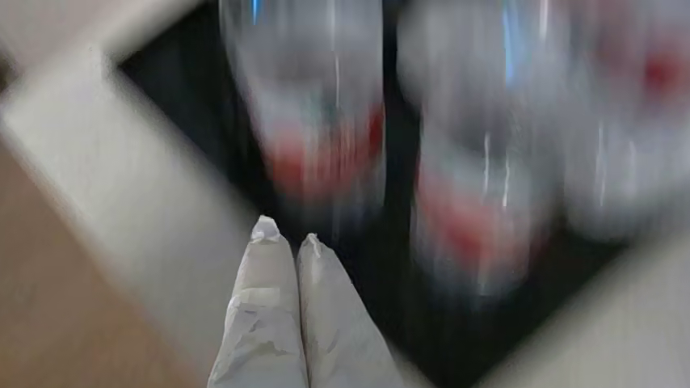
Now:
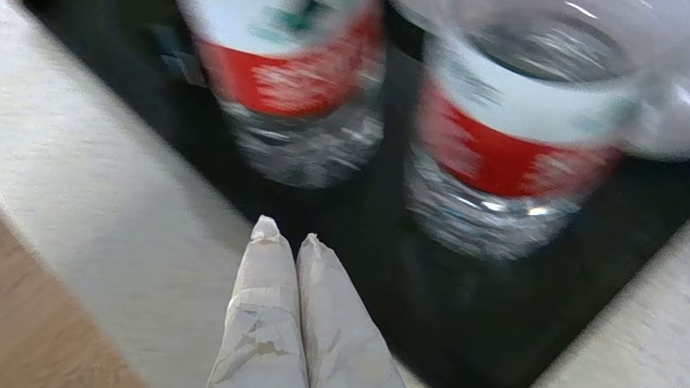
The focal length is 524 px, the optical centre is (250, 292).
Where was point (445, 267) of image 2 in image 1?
[436, 302]
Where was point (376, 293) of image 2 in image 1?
[382, 319]
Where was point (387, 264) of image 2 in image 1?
[391, 297]
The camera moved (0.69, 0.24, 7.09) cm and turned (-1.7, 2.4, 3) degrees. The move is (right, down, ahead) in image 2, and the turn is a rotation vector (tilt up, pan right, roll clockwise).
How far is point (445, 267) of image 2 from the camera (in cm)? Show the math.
In image 1: (436, 302)
Lens distortion: small
With the camera's turn undone = (436, 302) rotated by (1.7, -2.4, -3) degrees = (412, 277)
Disparity in x = 412 − 445 = -33 px
Pixels from centre = 412 − 250 = 162 px
Depth = (focal length × move right − pixels from centre × move ahead) / disparity = (524 × 0.69 − 162 × 7.09) / (-33) = (361.56 − 1148.58) / (-33) = -787.02 / (-33) = 23.8 cm
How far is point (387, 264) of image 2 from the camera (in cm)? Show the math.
In image 1: (391, 297)
Lens distortion: small
With the camera's turn undone = (391, 297) rotated by (1.7, -2.4, -3) degrees = (367, 275)
Disparity in x = 367 − 387 = -20 px
Pixels from centre = 367 − 250 = 117 px
Depth = (focal length × move right − pixels from centre × move ahead) / disparity = (524 × 0.69 − 117 × 7.09) / (-20) = (361.56 − 829.53) / (-20) = -467.97 / (-20) = 23.4 cm
